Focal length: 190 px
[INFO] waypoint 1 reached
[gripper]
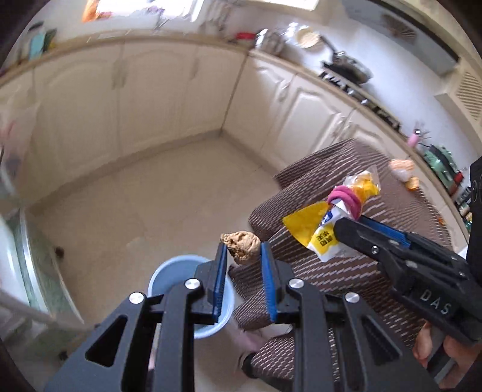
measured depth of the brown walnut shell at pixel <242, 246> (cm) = 12.3
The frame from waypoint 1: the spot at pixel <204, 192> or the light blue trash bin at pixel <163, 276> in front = light blue trash bin at pixel <163, 276>
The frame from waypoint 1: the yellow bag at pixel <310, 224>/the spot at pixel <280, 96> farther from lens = spot at pixel <280, 96>
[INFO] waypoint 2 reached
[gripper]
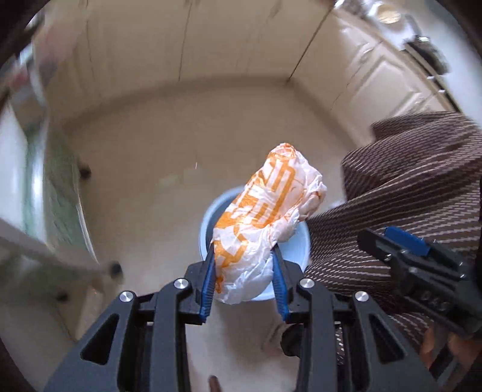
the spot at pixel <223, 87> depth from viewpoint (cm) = 97.0
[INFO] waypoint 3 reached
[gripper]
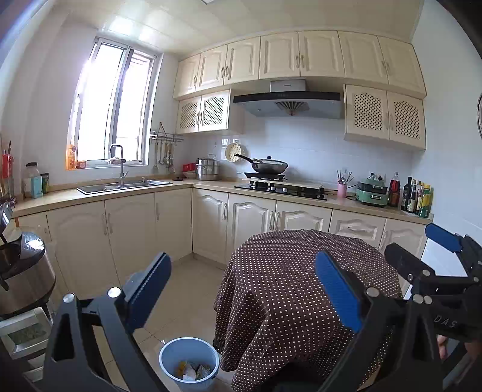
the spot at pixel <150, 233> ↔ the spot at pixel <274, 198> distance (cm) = 98.4
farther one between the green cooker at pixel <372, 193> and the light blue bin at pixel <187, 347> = green cooker
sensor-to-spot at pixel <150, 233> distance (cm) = 132.5
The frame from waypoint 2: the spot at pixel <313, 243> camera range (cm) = 43.7
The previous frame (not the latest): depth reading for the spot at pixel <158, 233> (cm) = 56.7
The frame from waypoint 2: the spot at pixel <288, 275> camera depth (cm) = 9.4
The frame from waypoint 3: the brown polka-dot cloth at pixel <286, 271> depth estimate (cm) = 47.3
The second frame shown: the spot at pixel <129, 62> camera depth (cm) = 51.8
